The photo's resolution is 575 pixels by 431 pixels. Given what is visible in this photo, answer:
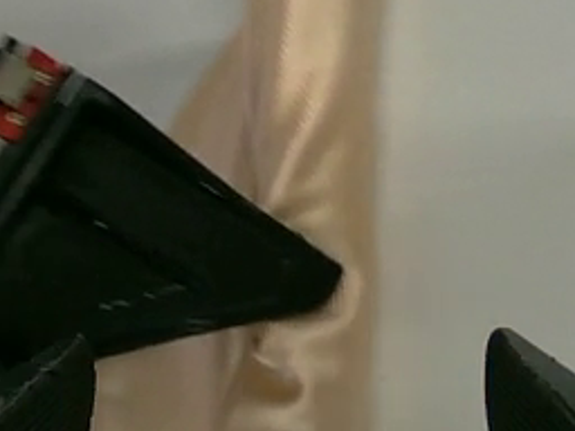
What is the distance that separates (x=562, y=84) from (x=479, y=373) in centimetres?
7.5

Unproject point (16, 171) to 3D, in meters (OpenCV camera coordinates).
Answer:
(-0.054, -0.009, 0.176)

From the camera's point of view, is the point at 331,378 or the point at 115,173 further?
the point at 331,378

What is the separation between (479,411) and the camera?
21.6 centimetres

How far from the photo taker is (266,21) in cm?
23.9

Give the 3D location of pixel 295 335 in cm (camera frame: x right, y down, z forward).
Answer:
(0.2, 3.0, 22.0)

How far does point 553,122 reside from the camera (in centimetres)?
21.9

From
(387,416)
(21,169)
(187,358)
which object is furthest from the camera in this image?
(187,358)

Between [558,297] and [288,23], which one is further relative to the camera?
[288,23]

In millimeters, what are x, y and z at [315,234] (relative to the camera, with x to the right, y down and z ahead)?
(7, 5, 230)

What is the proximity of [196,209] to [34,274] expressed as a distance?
3.9cm

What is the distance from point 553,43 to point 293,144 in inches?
2.78

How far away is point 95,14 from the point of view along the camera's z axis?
30.7 cm

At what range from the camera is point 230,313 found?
0.684 feet

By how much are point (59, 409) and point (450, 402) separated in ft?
0.39

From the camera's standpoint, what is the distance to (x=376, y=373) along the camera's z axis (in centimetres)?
23.2

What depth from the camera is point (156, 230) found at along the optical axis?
0.20 metres

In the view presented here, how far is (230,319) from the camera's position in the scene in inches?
8.23

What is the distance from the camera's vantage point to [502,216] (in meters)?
0.22

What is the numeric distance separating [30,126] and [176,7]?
123mm

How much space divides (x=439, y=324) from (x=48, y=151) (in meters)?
0.11

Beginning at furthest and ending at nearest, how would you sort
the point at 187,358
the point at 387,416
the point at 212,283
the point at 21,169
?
the point at 187,358, the point at 387,416, the point at 212,283, the point at 21,169

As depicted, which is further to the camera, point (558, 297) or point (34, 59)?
point (558, 297)
